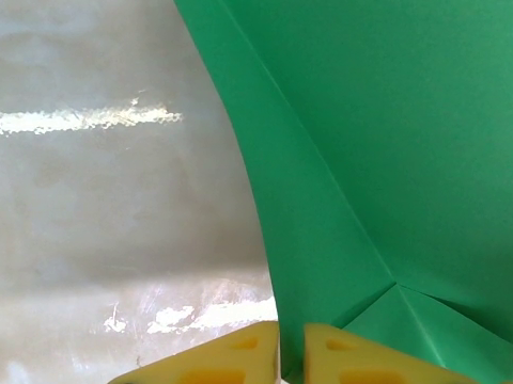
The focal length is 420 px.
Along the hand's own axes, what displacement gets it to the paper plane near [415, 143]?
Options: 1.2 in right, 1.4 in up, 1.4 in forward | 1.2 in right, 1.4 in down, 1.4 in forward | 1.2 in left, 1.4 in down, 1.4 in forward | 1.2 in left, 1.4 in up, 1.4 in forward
1.2 in right, 1.4 in up, 1.4 in forward
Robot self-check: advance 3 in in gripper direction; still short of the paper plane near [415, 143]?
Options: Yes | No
No
